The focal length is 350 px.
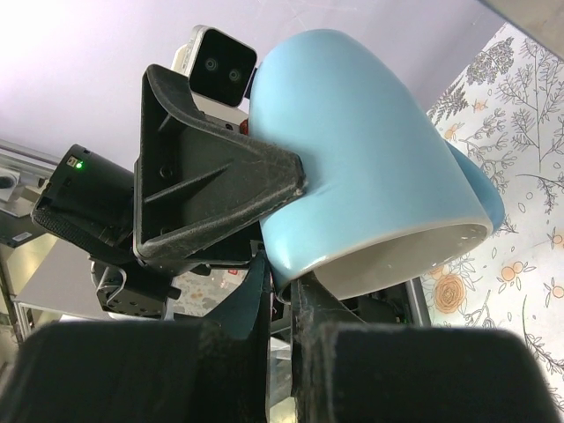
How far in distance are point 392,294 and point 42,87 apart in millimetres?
584

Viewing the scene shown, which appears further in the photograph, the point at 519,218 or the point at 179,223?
the point at 519,218

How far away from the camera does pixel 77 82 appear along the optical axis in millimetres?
510

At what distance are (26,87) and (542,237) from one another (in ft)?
2.235

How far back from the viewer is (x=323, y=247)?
0.107 m

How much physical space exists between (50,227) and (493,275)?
1.132 ft

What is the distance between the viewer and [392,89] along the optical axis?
0.456 feet

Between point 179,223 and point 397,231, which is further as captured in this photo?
point 179,223

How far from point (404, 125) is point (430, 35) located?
1.314ft

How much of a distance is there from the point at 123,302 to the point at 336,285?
209 mm

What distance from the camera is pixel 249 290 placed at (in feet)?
0.323

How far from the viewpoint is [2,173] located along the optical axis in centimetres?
61.5

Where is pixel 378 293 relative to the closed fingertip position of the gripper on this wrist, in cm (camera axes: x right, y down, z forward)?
(11.0, 7.2, 25.5)

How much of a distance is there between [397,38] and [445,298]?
0.330 metres

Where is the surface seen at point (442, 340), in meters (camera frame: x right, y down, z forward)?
(0.015, 0.012, 0.033)

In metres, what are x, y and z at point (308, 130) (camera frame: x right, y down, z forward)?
(0.009, -0.032, 0.130)

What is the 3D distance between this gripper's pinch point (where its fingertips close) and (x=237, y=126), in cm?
10.8

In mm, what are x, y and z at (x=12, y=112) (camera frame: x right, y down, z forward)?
(-442, -168, 554)

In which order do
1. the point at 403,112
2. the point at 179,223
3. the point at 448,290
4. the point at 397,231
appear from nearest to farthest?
the point at 397,231 < the point at 403,112 < the point at 179,223 < the point at 448,290

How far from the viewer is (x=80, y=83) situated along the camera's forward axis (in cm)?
50.9

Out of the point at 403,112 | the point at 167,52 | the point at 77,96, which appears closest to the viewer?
the point at 403,112

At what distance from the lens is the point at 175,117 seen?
14.7 centimetres

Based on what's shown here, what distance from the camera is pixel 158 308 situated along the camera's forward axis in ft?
0.976

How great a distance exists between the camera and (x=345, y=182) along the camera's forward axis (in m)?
0.114

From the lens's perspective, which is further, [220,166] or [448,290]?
[448,290]

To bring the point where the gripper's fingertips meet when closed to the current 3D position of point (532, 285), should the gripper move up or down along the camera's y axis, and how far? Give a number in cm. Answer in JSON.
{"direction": "down", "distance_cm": 3.6}

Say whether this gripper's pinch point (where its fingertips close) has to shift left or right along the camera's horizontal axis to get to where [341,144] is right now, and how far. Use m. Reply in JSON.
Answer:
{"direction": "right", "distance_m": 0.021}
